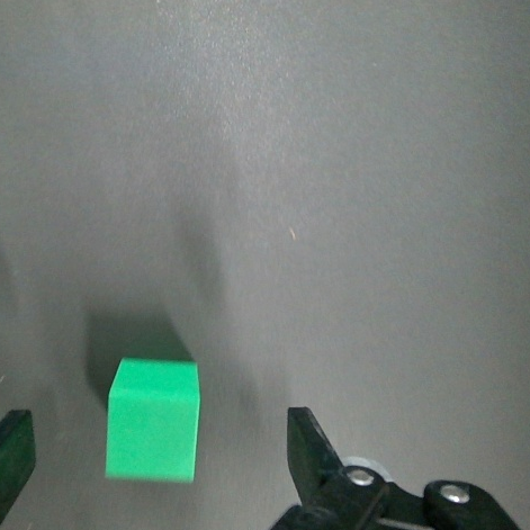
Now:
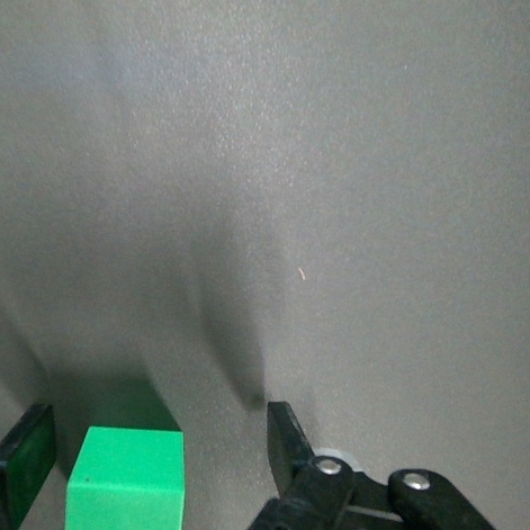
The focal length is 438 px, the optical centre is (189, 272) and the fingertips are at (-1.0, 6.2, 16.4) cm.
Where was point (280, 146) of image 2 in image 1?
[274, 130]
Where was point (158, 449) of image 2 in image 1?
[177, 373]
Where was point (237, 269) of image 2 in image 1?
[240, 230]
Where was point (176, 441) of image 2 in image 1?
[191, 368]
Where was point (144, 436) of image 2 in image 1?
[165, 366]
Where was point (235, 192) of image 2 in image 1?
[238, 167]
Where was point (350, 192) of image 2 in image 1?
[331, 166]
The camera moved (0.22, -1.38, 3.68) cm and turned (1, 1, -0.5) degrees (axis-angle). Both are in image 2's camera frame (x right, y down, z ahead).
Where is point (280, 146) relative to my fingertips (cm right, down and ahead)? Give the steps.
Match in image 1: (274, 130)
Lens distortion: small
Without the rotation = (274, 130) rotated by (-1, -1, 0.5) degrees = (267, 140)
Parallax in x = 267 − 280 = -13 px
Pixels from centre = 267 − 189 = 78 px
Depth = (focal length × move right − pixels from centre × move ahead) ÷ parallax = (438 × 0.22 − 78 × 3.68) ÷ (-13) = (96.36 − 287.04) ÷ (-13) = -190.68 ÷ (-13) = 14.7 cm
Right of the camera = (x − centre x) × depth ÷ focal length = (280 − 189) × 14.7 ÷ 438 = 3.1 cm
Down from the camera = (y − centre y) × depth ÷ focal length = (146 − 272) × 14.7 ÷ 438 = -4.2 cm
From the fingertips = (right, down, depth) − fingertips = (3.1, -4.2, 14.7) − (-1.0, 6.2, 16.4) = (4.1, -10.4, -1.7) cm
Between the fingers? no
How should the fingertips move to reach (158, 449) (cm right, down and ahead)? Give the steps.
Match in image 1: (177, 373)
Lens distortion: small
Without the rotation = (177, 373) rotated by (-1, -1, 0.5) degrees = (168, 381)
Parallax in y = 381 − 449 = -68 px
Pixels from centre = 381 − 272 = 109 px
Depth = (focal length × move down − pixels from centre × move ahead) ÷ parallax = (438 × (-1.38) − 109 × 3.68) ÷ (-68) = (-604.44 − 401.12) ÷ (-68) = -1005.56 ÷ (-68) = 14.8 cm
Right of the camera = (x − centre x) × depth ÷ focal length = (158 − 189) × 14.8 ÷ 438 = -1.0 cm
Down from the camera = (y − centre y) × depth ÷ focal length = (449 − 272) × 14.8 ÷ 438 = 6.0 cm
From the fingertips = (right, down, depth) − fingertips = (-1.0, 6.0, 14.8) − (-1.0, 6.2, 16.4) = (0.0, -0.2, -1.6) cm
Between the fingers? yes
